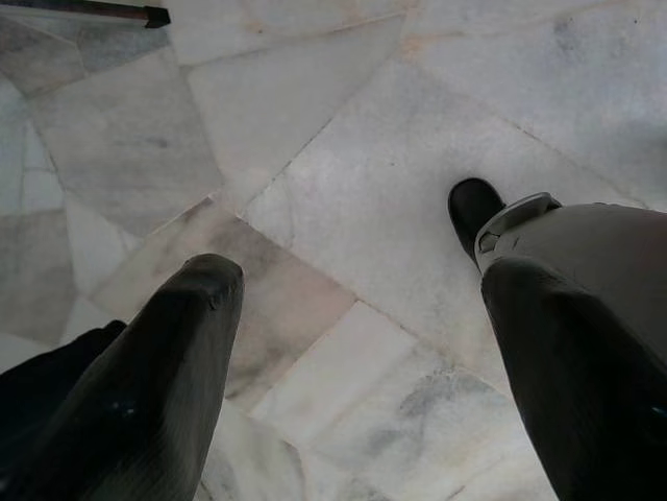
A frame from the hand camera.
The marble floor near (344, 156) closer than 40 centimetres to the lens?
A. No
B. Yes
A
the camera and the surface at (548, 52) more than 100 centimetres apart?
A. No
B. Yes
A
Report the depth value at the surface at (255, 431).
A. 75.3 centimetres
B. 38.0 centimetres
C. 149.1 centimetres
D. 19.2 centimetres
A
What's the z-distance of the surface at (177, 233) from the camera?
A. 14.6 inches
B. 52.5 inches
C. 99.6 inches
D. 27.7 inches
D
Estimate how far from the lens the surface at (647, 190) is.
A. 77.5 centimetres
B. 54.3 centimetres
B
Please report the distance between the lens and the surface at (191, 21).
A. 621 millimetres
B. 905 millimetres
A
